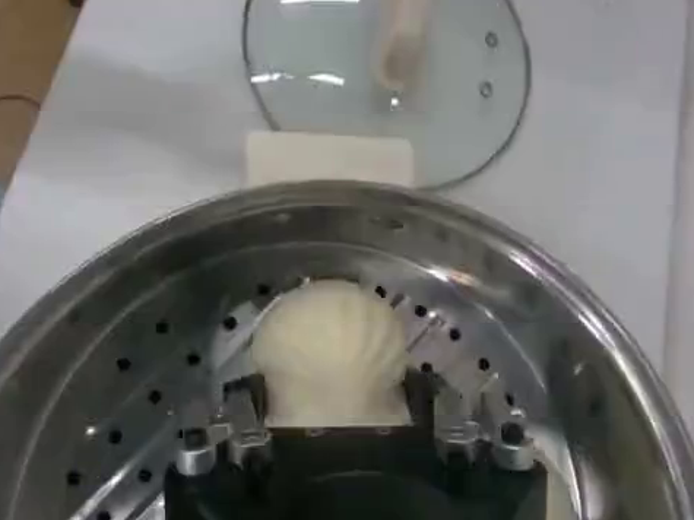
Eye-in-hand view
What is the distance between the camera and the perforated tray near (138,389) in inches?
8.7 inches
How much extra distance from the camera does the spot at (590,187) have compared with the spot at (319,365) in inches?
11.3 inches
Depth reading at the steamed baozi near (328,345) in inches?
7.8 inches
What's the front-to-back distance from the spot at (383,244) to the spot at (215,149), relative to the camera in inches?
6.6 inches
Which is farther away in this picture, the spot at (631,18) or the spot at (639,485)?
the spot at (631,18)
